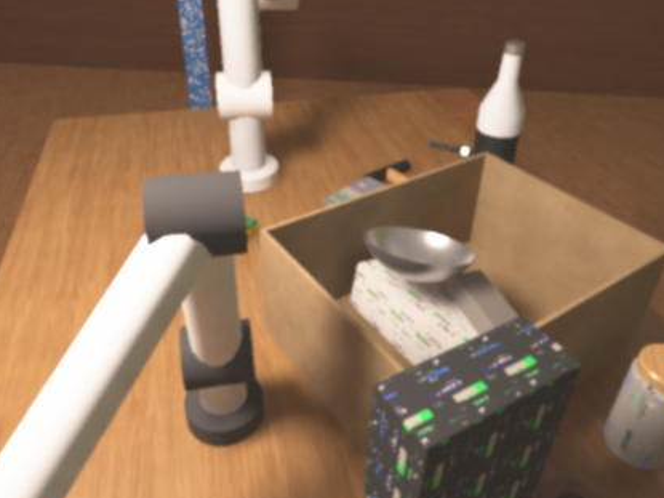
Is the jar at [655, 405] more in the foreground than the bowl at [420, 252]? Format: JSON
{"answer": true}
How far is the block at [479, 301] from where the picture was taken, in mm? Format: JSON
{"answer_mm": 695}
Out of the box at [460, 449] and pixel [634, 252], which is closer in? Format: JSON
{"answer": "box at [460, 449]"}
